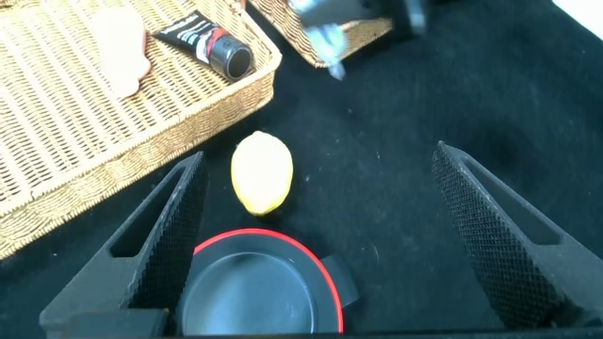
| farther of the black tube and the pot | The black tube |
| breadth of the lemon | 7 centimetres |
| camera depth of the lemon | 30 centimetres |
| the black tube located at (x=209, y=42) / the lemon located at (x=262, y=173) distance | 18 centimetres |
